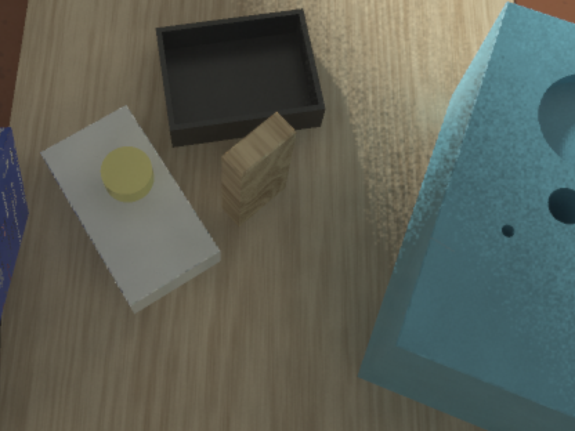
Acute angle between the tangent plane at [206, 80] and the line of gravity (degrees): 90
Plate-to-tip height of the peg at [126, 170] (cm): 1
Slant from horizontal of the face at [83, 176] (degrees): 0
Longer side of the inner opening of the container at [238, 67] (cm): 6
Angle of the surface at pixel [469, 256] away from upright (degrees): 90
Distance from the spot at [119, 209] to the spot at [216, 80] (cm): 8
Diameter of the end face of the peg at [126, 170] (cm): 2
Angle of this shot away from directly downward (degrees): 18
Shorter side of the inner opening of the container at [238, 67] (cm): 4
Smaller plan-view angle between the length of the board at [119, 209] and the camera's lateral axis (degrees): 56
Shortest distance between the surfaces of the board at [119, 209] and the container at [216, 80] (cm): 1
